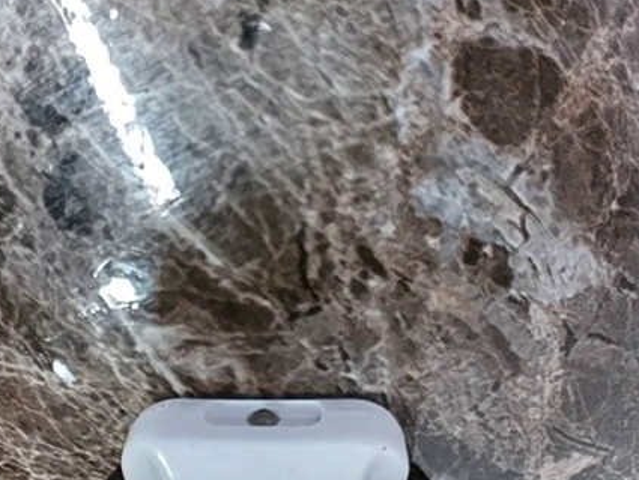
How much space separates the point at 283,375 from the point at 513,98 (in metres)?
0.058

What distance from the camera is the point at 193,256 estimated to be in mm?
77

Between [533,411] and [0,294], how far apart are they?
102 millimetres

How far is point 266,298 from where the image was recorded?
0.080 metres

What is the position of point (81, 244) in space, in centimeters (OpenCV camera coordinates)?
(-3.7, 0.1, 7.5)

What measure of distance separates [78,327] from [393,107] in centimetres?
6.2

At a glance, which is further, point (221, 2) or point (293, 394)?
point (293, 394)

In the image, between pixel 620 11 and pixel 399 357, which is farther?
pixel 399 357

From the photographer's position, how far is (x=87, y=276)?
7.7cm

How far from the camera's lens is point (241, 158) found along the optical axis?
7.2cm

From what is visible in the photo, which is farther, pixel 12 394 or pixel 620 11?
pixel 12 394

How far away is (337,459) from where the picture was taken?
7.4 cm

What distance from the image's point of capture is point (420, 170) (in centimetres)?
7.3

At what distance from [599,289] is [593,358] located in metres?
0.015

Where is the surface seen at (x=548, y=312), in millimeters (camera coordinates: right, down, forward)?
(40, 13, 84)

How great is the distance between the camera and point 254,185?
0.240 feet

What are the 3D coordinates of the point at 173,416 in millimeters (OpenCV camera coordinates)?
(-24, 29, 80)

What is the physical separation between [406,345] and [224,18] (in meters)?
0.058

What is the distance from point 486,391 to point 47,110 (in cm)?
8.8

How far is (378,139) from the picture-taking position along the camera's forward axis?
0.235 ft

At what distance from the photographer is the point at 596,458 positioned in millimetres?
100
